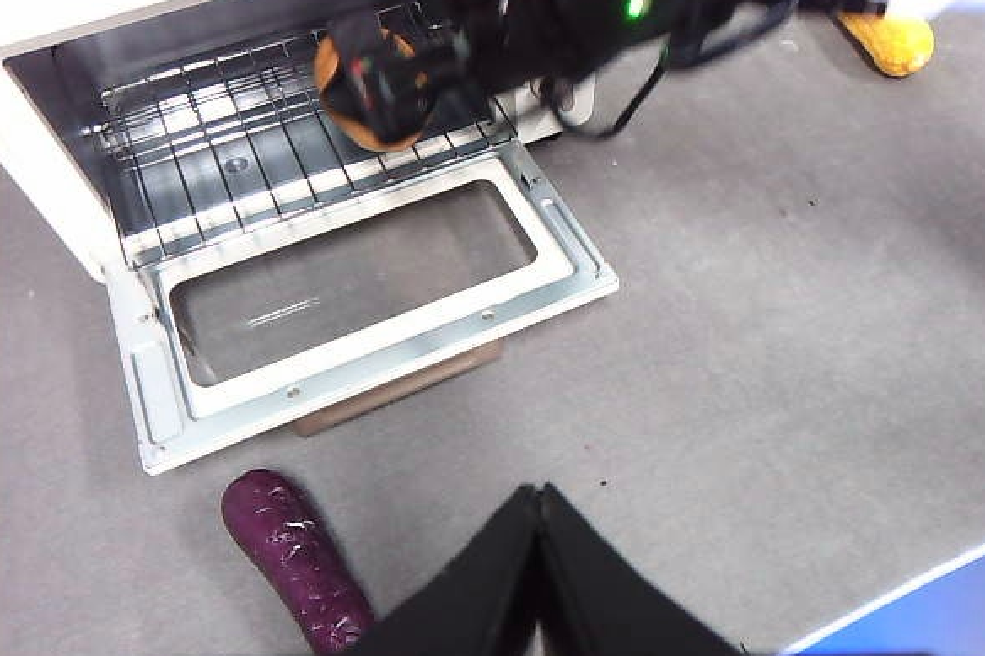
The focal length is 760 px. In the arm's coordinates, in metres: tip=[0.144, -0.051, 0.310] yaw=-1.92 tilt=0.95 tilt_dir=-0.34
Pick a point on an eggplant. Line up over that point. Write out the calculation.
Eggplant: pixel (296, 562)
Where the gripper would land: below the image
Error right in the image ~ -0.131 m
Error up in the image ~ 0.091 m
Image right, in the arm's axes = (cos(yaw), sin(yaw)) = (cos(-1.92), sin(-1.92)) = (-0.342, -0.940)
Image up, in the arm's axes = (-sin(yaw), cos(yaw)) = (0.940, -0.342)
Move = error right * image right + error up * image up = -0.131 * (-0.342, -0.940) + 0.091 * (0.940, -0.342) = (0.130, 0.092) m
Goal = tip + move = (0.144, -0.051) + (0.130, 0.092) = (0.274, 0.041) m
Distance to move = sqrt(0.130**2 + 0.092**2) = 0.159 m
Lined up before moving (within 0.02 m)? 0.159 >= 0.02, so no
